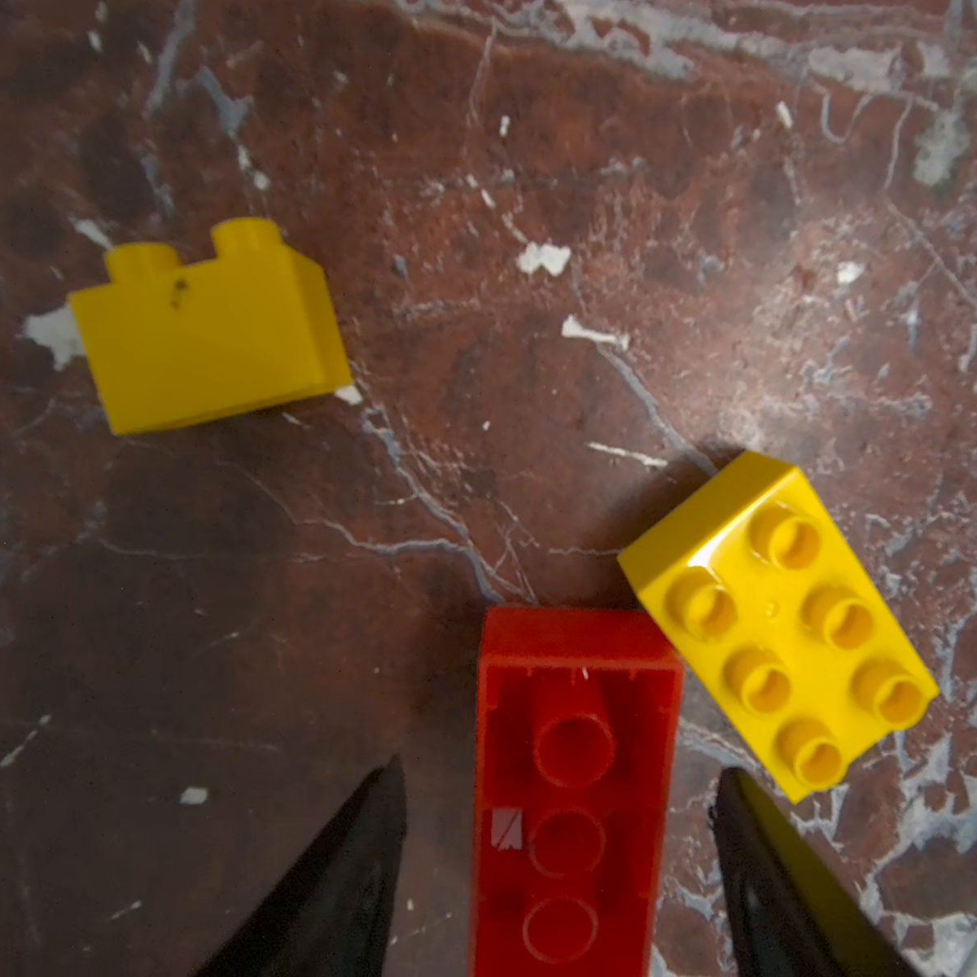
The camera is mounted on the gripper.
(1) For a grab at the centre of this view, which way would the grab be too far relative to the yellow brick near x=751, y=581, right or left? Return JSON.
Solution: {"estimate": "left"}
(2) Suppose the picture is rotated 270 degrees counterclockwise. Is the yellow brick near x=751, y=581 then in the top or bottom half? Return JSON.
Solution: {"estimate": "bottom"}
